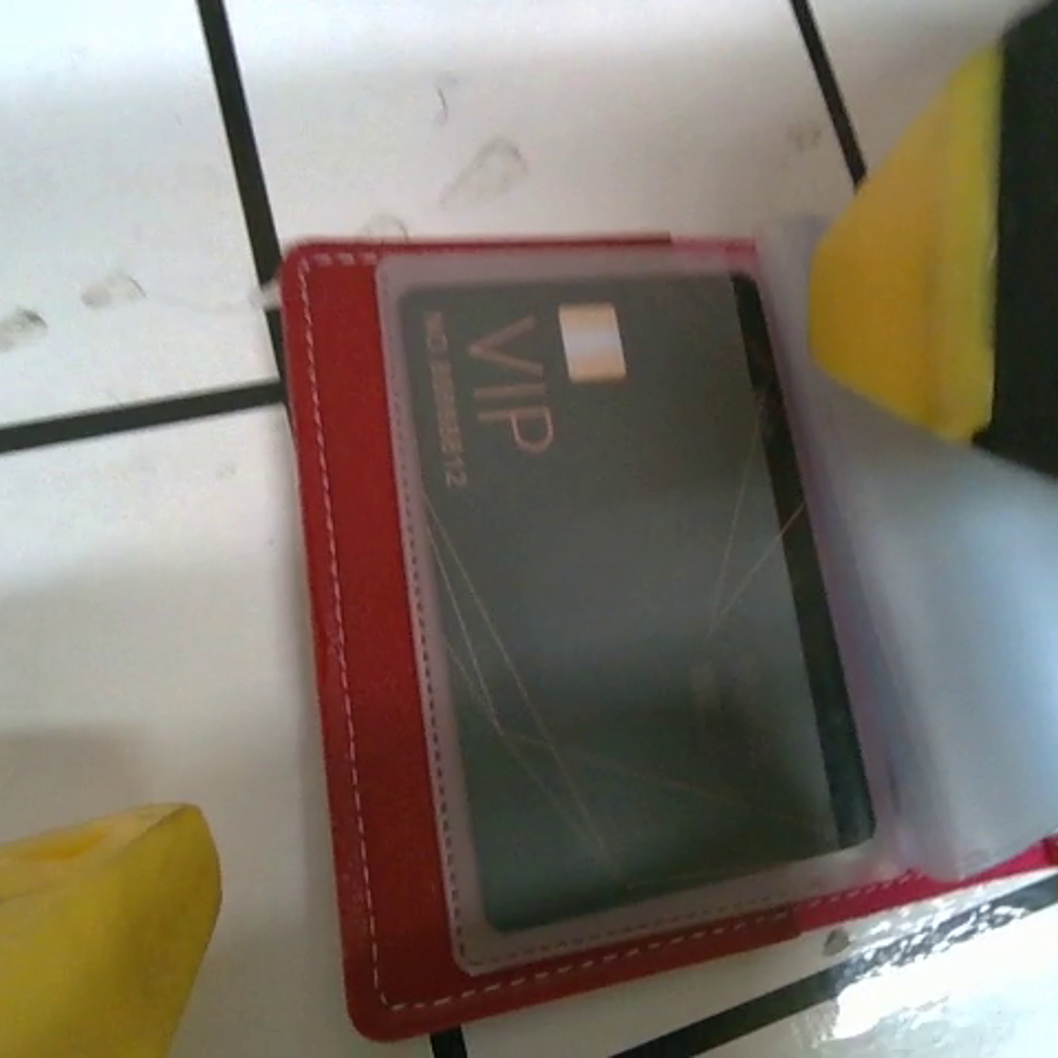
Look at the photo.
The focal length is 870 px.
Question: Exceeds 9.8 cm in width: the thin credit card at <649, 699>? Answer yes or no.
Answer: No.

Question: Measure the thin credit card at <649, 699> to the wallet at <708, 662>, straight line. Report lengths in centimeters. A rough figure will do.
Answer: It's about 1 cm.

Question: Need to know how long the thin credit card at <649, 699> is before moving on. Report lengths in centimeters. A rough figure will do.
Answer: It comes to about 8 cm.

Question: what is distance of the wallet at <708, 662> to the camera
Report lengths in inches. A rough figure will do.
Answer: The camera is 5 in from the wallet at <708, 662>.

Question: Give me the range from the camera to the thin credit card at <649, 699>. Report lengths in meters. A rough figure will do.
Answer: It's 0.12 m away.

